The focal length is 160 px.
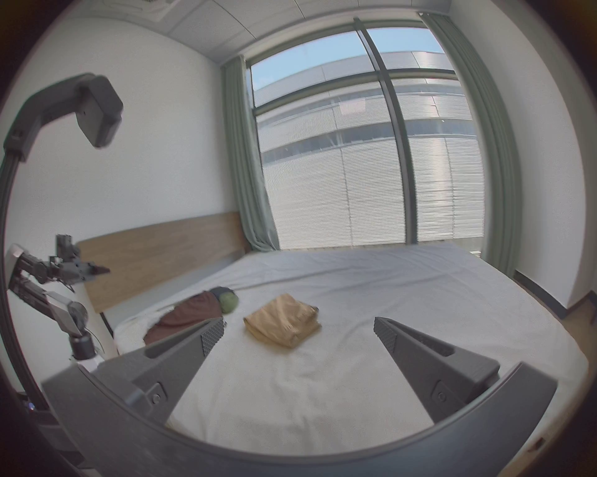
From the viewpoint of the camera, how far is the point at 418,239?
1.20 metres

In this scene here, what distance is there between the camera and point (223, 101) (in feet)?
4.81

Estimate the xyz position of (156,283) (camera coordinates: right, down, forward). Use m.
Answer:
(-0.913, 0.290, 0.809)

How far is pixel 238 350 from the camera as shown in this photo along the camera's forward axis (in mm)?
451

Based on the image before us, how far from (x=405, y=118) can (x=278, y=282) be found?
167.1 cm

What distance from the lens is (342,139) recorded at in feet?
4.37

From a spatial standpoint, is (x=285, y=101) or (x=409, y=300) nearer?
(x=409, y=300)

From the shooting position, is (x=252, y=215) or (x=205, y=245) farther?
(x=252, y=215)

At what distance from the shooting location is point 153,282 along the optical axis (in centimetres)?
78.8

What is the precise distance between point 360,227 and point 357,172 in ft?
1.66

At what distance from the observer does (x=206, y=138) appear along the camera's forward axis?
129.8cm

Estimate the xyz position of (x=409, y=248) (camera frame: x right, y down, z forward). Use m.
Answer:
(0.882, 0.075, 1.122)

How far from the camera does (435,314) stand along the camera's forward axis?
16.68 inches

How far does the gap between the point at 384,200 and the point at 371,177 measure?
240 millimetres

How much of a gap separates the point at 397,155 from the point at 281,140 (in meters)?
1.14

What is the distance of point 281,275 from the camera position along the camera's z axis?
3.342ft

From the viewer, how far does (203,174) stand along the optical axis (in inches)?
50.59

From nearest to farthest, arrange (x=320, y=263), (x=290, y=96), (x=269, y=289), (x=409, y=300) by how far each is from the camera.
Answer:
(x=409, y=300) < (x=269, y=289) < (x=320, y=263) < (x=290, y=96)

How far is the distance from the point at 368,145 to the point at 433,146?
1.927ft

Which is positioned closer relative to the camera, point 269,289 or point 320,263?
point 269,289

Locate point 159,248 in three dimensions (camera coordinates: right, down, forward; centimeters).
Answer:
(-92.4, 6.7, 86.3)

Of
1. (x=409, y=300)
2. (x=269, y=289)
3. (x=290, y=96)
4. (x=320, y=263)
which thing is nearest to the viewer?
(x=409, y=300)

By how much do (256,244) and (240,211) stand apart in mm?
388
